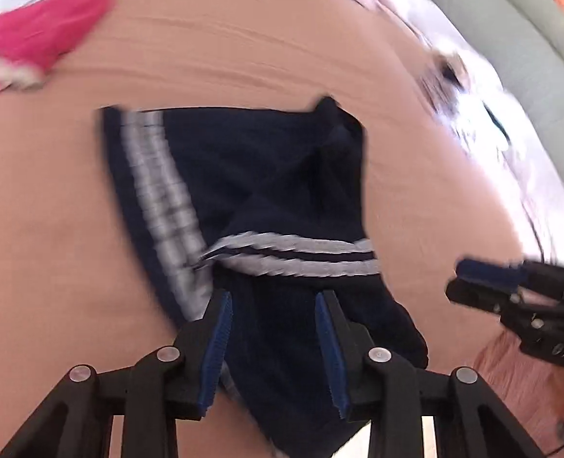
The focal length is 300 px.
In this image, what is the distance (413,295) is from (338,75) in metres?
0.283

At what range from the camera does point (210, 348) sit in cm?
7.4

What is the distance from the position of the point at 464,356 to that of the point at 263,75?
1.255 feet

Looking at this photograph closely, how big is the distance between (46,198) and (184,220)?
9.5 cm

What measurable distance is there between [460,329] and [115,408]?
34.2 cm

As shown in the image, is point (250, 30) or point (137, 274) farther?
point (250, 30)

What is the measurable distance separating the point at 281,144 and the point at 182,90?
9.8 cm

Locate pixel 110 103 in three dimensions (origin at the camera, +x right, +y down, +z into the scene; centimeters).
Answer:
(-13.3, -9.6, 18.8)

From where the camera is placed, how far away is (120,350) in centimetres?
14.0

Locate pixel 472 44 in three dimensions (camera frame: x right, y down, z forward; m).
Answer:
(0.742, -0.694, 0.809)

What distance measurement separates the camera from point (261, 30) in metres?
0.317

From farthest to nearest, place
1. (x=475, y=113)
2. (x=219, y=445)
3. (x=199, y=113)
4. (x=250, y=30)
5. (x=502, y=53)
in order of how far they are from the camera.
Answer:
(x=502, y=53) > (x=475, y=113) > (x=250, y=30) > (x=199, y=113) > (x=219, y=445)

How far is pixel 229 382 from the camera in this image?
15.5cm

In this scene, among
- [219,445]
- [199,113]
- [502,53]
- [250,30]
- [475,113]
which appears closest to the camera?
[219,445]

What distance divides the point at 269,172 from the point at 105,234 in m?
0.126

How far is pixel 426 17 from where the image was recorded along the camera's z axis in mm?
712

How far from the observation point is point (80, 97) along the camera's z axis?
0.177m

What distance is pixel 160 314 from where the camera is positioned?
0.158 metres

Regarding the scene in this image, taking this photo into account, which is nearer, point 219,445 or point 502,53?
point 219,445

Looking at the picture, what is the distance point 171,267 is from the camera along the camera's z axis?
0.168m

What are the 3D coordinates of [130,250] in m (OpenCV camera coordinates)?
(-0.091, 0.014, 0.163)

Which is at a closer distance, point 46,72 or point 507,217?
point 46,72

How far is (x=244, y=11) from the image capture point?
31.9 cm
